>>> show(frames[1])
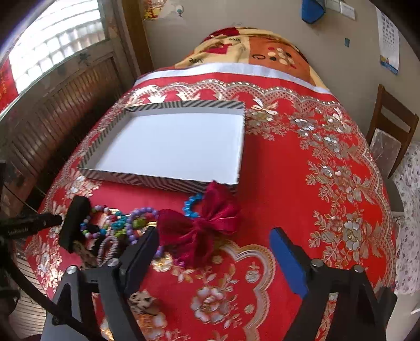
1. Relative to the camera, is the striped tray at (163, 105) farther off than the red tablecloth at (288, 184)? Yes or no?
yes
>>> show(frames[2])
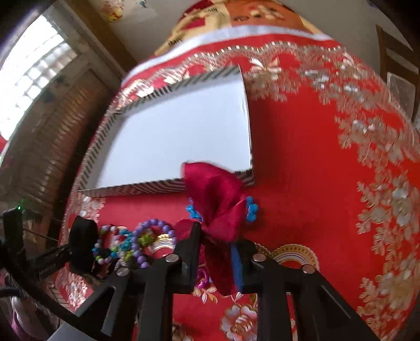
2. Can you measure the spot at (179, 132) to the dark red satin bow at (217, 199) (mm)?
Somewhere around 184 millimetres.
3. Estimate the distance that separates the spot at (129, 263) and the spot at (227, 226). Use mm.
142 millimetres
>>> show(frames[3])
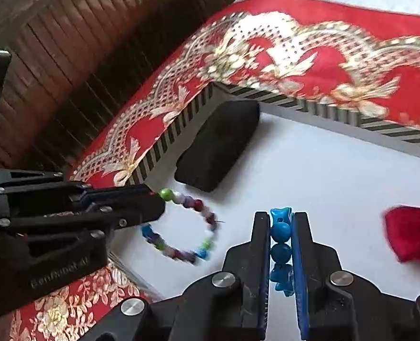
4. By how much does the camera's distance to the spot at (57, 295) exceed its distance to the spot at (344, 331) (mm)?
Looks like 243 millimetres.
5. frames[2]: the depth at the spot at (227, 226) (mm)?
Its depth is about 92 millimetres.
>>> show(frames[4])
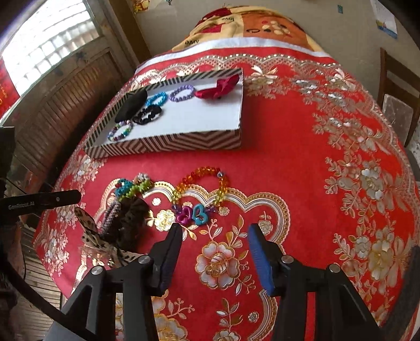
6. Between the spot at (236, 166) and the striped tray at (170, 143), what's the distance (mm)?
Close to 99 millimetres.
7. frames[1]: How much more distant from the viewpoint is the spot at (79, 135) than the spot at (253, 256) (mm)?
My estimate is 283 millimetres.
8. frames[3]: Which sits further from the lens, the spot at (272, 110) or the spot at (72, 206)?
The farther one is the spot at (272, 110).
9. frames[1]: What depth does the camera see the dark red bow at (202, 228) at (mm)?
Close to 178 millimetres.
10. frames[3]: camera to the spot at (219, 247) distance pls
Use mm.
It's about 258 millimetres away.
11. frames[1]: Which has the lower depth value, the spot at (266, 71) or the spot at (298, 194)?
The spot at (298, 194) is the nearer one.
